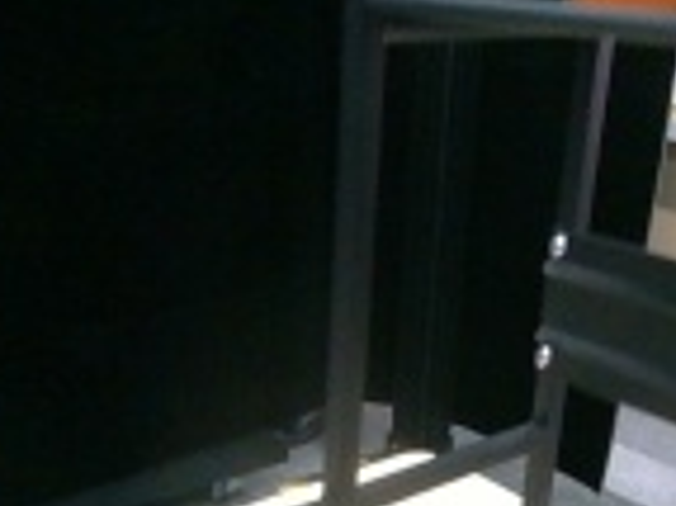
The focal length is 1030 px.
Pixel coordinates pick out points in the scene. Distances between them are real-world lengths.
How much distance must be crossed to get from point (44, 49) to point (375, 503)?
1086 millimetres

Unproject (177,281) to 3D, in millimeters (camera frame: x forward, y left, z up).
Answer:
(1570, 245, -46)

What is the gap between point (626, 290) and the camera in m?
0.399

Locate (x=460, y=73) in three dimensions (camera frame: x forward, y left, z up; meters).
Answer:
(1.463, -0.169, 0.244)

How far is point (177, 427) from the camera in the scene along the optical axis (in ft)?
5.398

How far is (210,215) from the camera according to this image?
1.577 meters

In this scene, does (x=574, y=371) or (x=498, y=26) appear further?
(x=574, y=371)

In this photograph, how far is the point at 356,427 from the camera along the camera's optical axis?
0.372 m

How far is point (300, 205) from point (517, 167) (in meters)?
0.387

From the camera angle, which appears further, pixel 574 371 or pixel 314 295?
pixel 314 295

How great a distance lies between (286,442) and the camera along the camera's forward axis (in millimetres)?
1786

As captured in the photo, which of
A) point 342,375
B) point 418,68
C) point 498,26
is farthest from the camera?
point 418,68

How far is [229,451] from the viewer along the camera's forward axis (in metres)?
1.710

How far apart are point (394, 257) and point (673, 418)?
47.67 inches

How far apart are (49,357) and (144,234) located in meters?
0.224

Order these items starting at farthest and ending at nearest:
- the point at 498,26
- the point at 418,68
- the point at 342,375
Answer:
the point at 418,68 > the point at 342,375 > the point at 498,26

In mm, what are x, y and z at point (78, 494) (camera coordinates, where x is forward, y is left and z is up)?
(1550, 402, -372)

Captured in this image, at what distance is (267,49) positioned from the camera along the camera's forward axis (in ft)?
5.115

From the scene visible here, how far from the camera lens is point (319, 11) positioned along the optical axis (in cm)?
159.8

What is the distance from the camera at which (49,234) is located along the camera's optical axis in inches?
55.65

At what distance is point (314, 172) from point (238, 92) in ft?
0.659

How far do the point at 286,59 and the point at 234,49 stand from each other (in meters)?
0.096

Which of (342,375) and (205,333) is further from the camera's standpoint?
(205,333)
